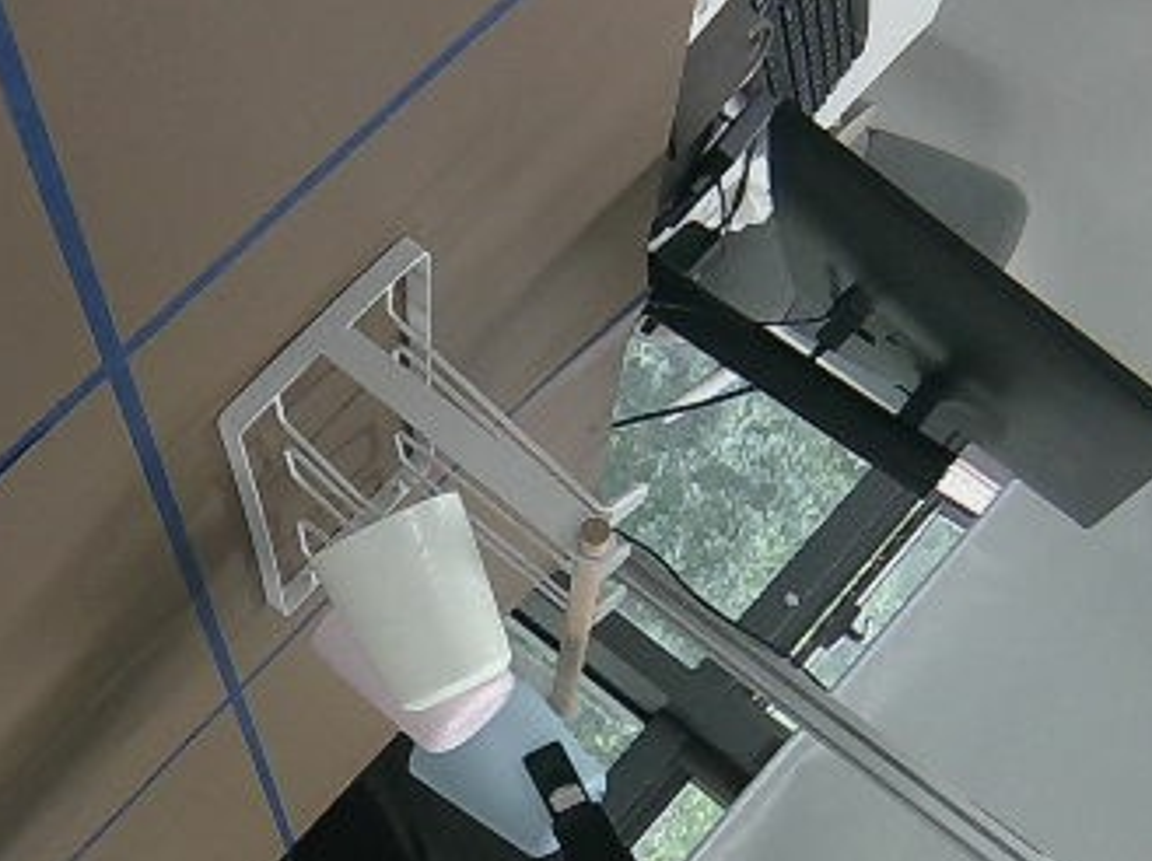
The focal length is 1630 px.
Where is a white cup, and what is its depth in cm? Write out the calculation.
Pixel: (404, 582)
Endpoints: (379, 518), (461, 693)
Span in pixels = √((461 - 379)² + (693 - 518)²) = 193 px
Physical span ≈ 8.5 cm
Depth = focal length · physical span / span in pixels = 1630 · 8.5 / 193 = 71.8 cm
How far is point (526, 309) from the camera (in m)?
0.97
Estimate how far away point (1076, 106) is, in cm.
242.5
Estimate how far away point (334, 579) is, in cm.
72.4
